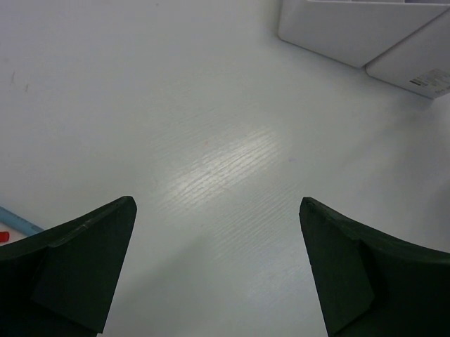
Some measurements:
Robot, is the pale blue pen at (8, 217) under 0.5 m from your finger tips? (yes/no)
yes

